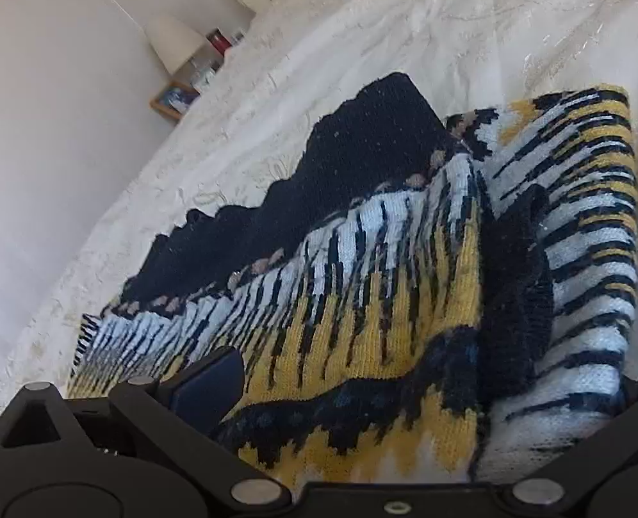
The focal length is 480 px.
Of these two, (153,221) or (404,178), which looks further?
(153,221)

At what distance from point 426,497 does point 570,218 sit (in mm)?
95

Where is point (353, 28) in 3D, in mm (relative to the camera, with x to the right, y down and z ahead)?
(34, -277, 529)

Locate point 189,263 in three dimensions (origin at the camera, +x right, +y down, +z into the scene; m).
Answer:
(-0.094, 0.004, 0.337)

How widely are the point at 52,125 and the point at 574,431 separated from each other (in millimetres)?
1869

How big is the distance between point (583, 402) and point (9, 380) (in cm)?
78.8

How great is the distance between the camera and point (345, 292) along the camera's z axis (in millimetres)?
178

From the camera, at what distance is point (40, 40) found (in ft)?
5.010

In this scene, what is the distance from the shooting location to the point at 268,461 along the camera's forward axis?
15.2 centimetres

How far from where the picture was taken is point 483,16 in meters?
0.267

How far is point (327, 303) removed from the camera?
181 millimetres

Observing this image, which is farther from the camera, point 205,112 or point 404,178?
point 205,112

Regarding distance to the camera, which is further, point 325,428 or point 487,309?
point 325,428

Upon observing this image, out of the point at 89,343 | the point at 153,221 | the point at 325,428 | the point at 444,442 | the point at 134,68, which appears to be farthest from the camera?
the point at 134,68

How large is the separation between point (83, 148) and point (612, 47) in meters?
1.808

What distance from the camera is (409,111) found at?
0.220 metres

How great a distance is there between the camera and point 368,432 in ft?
0.423

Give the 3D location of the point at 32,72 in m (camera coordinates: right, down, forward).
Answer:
(-1.133, -0.683, 1.496)

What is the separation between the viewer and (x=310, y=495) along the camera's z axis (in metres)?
0.059

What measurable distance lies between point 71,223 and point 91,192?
0.144 meters

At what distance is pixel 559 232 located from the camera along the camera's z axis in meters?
0.119

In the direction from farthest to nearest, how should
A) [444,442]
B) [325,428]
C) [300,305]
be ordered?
1. [300,305]
2. [325,428]
3. [444,442]

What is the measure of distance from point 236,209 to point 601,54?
0.826 ft
